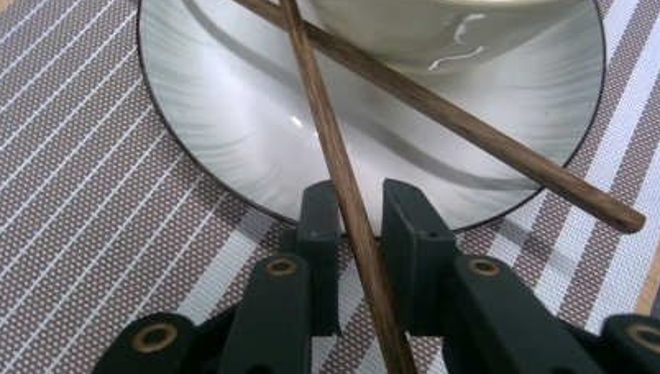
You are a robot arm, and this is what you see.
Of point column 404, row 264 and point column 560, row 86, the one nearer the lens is point column 404, row 264.
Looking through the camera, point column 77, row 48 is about 16.2 cm away.
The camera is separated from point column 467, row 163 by 14.4 cm.
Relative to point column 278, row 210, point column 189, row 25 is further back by 3.6 cm.
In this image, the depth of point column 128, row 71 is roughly 16.0 cm.
